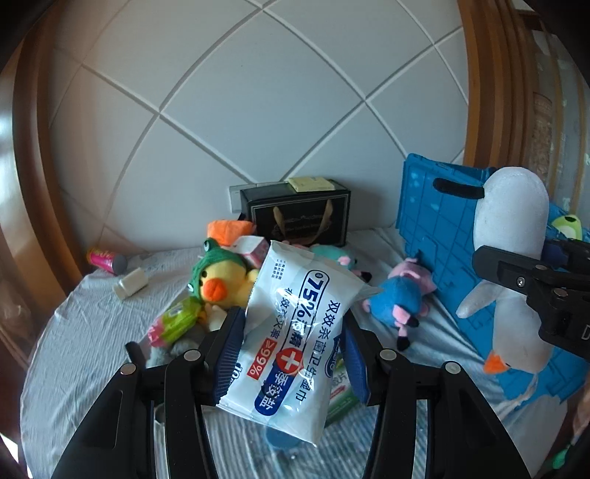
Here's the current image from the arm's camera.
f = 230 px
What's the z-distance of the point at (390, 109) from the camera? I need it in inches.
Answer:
Maybe 22.5 inches.
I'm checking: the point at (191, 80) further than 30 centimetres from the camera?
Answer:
yes
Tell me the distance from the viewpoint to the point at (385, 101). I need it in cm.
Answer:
Roughly 55.5 centimetres from the viewpoint.
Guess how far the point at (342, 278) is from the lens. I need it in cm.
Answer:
Maybe 11.2 centimetres.
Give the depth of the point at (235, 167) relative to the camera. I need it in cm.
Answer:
I'd say 61.2 centimetres.
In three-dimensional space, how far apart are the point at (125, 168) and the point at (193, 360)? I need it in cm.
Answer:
That's roughly 72.4 centimetres.
